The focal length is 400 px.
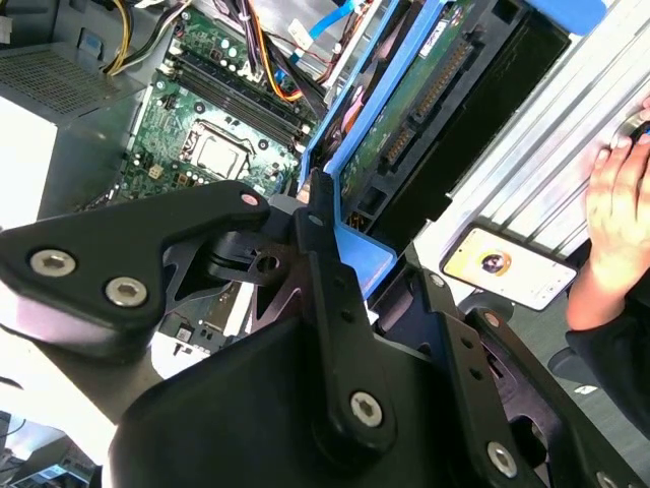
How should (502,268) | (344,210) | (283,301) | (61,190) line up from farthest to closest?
1. (502,268)
2. (61,190)
3. (344,210)
4. (283,301)

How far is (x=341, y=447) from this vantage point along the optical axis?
0.061 meters

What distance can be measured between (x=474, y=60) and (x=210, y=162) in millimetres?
371

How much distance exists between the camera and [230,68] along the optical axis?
38.5 cm

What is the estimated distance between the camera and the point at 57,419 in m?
0.069

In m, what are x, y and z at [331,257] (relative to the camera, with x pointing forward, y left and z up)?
(0.104, -0.002, -0.004)

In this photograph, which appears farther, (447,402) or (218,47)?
(218,47)

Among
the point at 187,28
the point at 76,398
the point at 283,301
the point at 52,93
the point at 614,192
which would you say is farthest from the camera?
the point at 614,192

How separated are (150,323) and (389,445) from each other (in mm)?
44

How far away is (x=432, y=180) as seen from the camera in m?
0.128

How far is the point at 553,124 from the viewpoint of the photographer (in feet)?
1.381

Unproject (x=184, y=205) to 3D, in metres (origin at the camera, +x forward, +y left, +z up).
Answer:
(0.096, 0.033, 0.008)

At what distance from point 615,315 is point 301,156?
485 mm

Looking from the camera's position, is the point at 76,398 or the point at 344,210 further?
the point at 344,210

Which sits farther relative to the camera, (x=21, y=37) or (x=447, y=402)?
(x=21, y=37)

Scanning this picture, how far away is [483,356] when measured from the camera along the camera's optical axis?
0.311 feet

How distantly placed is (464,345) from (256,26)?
12.45 inches

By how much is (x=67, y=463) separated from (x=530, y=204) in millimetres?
2260

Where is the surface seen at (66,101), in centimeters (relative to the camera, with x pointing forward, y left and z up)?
(32.1, 20.7, 11.2)

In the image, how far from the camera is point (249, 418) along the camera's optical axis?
0.063m

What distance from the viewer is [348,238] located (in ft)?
0.424

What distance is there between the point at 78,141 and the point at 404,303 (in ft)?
1.068

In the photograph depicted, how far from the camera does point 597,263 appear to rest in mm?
483
